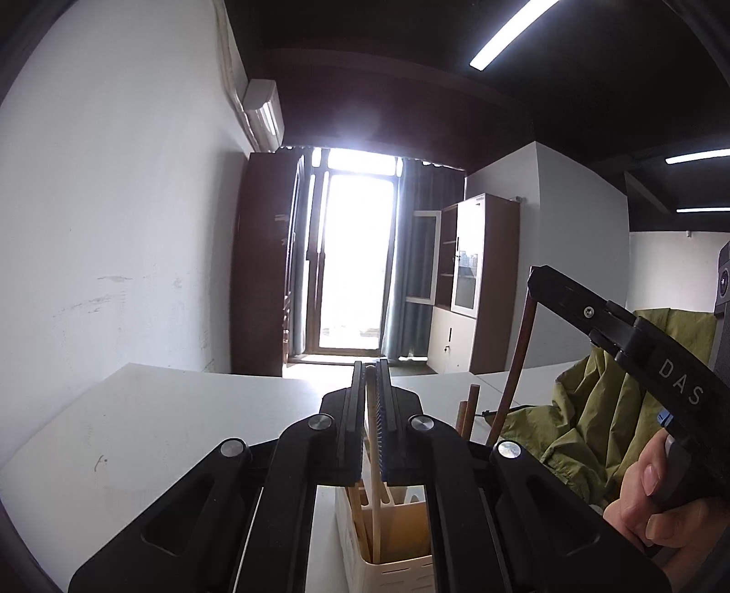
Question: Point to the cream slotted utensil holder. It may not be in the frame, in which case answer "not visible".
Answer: (388, 538)

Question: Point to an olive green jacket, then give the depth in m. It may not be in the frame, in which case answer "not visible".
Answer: (593, 411), 0.4 m

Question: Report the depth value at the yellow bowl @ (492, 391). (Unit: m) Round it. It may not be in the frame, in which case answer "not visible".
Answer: not visible

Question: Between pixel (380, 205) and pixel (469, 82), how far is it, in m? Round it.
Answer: 1.8

